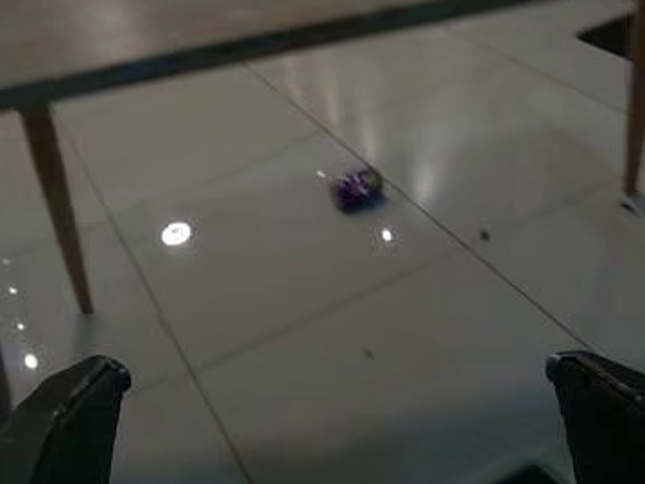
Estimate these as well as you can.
closer to camera (the surface at (126, 65) vs the surface at (325, 330)): The surface at (126, 65)
closer to camera (the surface at (373, 180) vs the surface at (85, 332)): The surface at (85, 332)
closer to camera (the surface at (167, 375) vs the surface at (615, 181)): The surface at (167, 375)
the surface at (644, 112) observed depth: 117 cm
the surface at (126, 65) to the surface at (85, 332) straight line: 83 cm
Distance (the surface at (325, 330), the surface at (615, 181)): 61 cm
